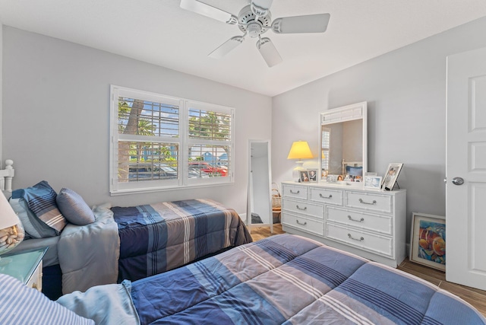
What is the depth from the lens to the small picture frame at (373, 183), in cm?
253.8
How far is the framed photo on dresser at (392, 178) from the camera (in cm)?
243.0
